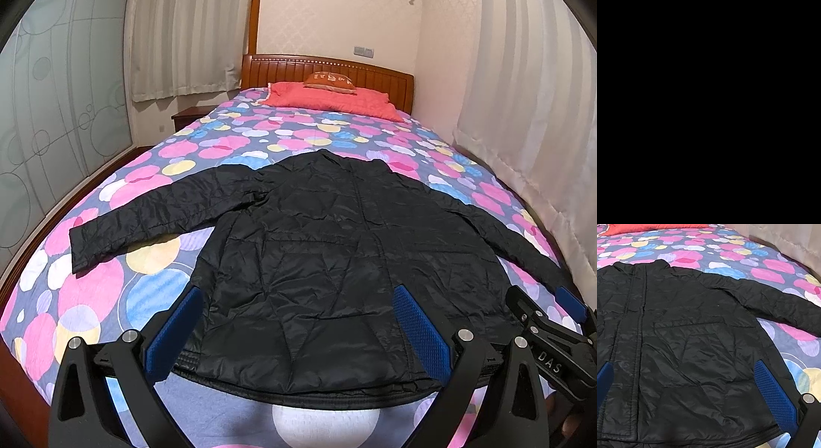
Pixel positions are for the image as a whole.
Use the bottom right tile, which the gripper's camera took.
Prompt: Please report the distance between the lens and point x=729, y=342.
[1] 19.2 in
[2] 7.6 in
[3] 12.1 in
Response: [3]

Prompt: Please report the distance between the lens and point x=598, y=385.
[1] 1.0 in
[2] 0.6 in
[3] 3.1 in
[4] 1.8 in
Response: [3]

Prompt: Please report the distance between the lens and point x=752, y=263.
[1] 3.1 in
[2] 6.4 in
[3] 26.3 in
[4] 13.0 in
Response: [3]

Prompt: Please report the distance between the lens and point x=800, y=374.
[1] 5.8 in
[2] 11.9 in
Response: [2]

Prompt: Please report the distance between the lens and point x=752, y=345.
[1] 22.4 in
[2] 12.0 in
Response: [2]

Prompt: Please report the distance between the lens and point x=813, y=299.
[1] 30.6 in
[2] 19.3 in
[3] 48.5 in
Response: [2]

